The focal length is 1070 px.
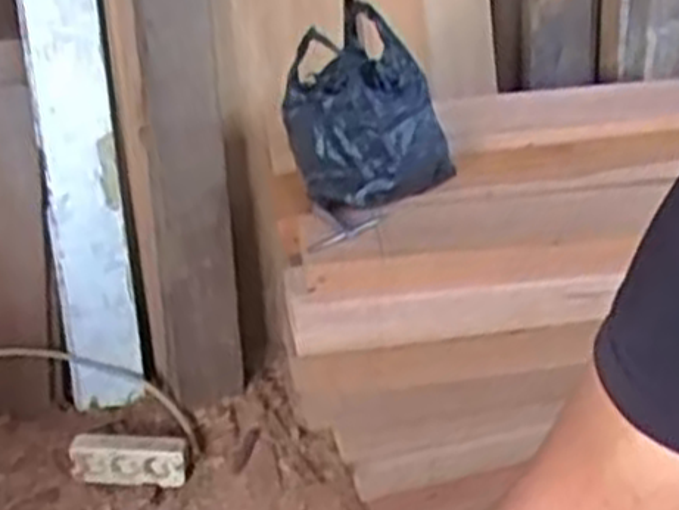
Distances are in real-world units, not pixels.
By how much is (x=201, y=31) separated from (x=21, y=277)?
44.2 cm

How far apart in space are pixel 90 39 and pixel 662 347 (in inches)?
52.96

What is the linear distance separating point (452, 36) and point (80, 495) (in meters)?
0.840

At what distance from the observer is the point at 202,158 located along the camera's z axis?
58.02 inches

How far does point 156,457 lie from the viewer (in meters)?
1.456

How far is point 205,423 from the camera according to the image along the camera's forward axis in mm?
1525

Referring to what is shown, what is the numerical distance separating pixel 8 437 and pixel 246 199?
479 mm

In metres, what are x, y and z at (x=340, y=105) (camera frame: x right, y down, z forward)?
(0.002, -0.170, 1.210)

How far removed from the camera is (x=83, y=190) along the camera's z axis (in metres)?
1.545

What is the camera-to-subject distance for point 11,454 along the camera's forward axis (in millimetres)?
1498

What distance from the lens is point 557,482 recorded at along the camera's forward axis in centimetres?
36.4

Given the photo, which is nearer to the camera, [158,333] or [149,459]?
[149,459]

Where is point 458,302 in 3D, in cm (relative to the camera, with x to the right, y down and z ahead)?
(13.7, 5.5, 122.3)

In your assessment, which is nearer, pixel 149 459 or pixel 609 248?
pixel 609 248

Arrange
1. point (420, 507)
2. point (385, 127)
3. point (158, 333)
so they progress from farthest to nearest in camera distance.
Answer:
point (158, 333) → point (420, 507) → point (385, 127)

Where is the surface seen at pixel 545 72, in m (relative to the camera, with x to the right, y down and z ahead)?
(0.307, -0.271, 1.582)

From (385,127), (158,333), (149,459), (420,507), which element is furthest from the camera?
(158,333)

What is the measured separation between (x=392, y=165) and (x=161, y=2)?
417mm

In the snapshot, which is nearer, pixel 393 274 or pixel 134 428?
pixel 393 274

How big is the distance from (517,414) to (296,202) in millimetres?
401

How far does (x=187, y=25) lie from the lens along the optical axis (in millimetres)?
1437

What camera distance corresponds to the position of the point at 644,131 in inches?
53.60

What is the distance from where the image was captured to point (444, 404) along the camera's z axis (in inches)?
50.13
